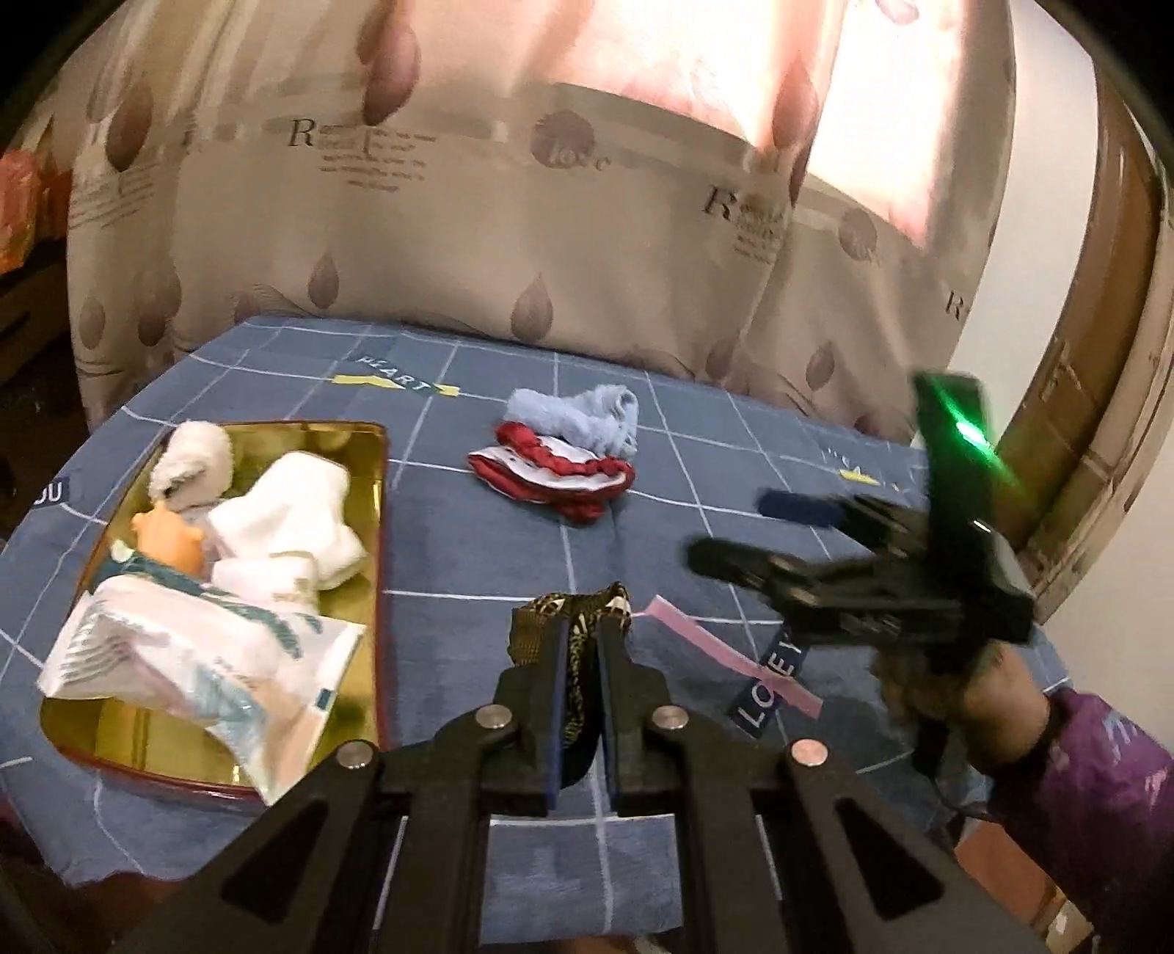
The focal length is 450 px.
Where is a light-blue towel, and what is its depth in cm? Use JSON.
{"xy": [596, 419], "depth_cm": 38.0}
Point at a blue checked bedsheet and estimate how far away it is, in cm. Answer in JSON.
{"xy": [585, 869], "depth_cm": 14.6}
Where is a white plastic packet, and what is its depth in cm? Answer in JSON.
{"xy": [250, 660], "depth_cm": 11.8}
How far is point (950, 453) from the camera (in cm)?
12.2
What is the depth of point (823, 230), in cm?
46.7
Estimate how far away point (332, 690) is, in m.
0.147
